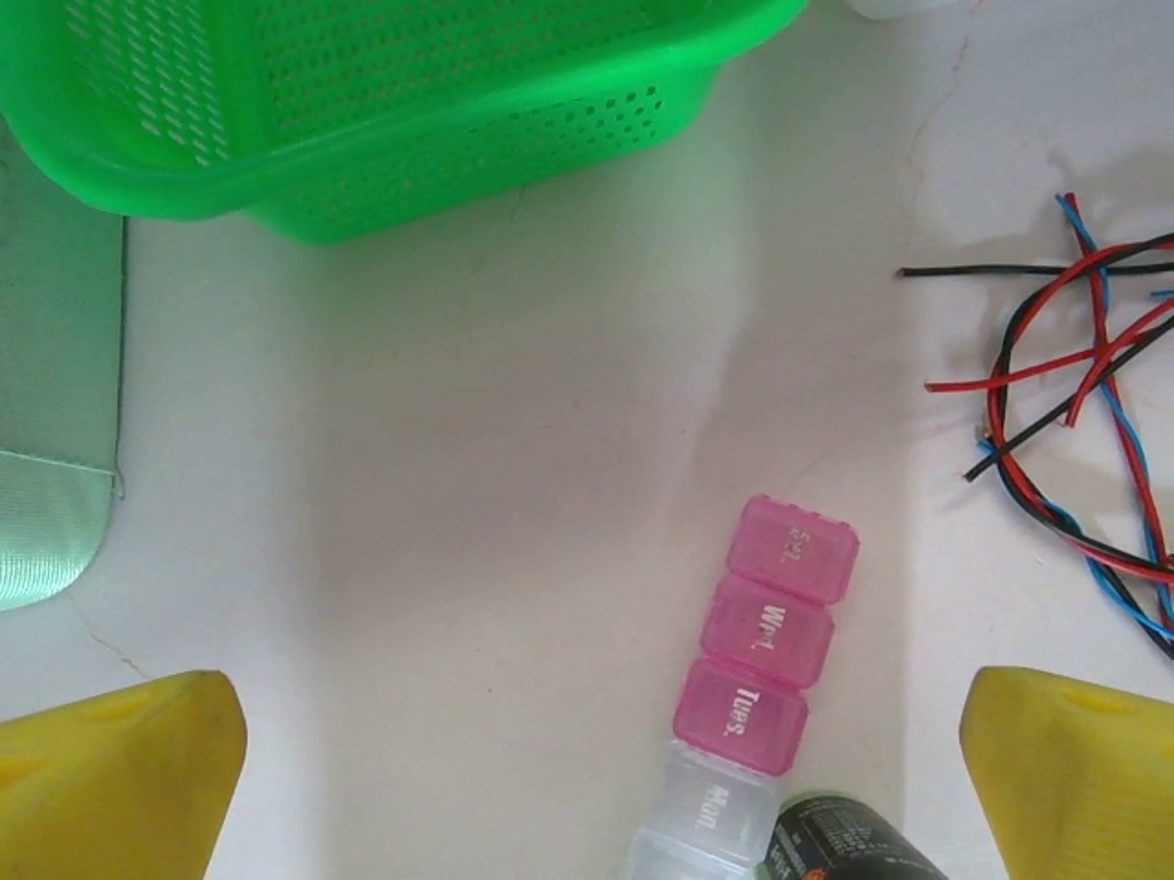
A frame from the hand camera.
What would you say the width of the pink pill box located at [797, 550] is? A rough figure will do. Something like 4 cm.
Nearer to camera: the pink pill box located at [797, 550], or the green basket? It looks like the green basket is nearer.
